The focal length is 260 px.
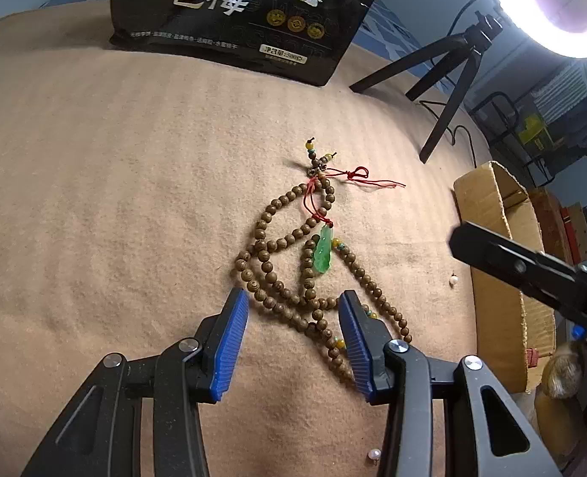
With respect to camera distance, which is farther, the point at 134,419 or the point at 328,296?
the point at 328,296

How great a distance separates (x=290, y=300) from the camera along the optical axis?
150mm

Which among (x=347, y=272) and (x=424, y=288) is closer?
(x=347, y=272)

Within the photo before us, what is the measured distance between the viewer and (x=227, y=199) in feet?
0.518

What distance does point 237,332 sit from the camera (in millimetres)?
100

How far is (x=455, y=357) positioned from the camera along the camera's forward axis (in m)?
0.192

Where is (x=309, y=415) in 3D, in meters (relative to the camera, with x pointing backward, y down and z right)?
(-0.131, 0.106, 0.009)

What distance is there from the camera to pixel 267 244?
156mm

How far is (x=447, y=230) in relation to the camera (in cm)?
24.5

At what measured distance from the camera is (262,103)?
199 mm

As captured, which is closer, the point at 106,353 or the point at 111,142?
the point at 106,353

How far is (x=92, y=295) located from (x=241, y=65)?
0.227m

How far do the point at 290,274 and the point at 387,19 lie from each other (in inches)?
38.51

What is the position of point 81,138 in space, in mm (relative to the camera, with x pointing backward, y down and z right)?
(-125, -67, -145)

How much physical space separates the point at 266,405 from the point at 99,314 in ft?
0.338

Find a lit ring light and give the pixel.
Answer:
[565, 7]

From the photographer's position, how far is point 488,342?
7.76 inches

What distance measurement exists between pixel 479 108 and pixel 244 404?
2136mm
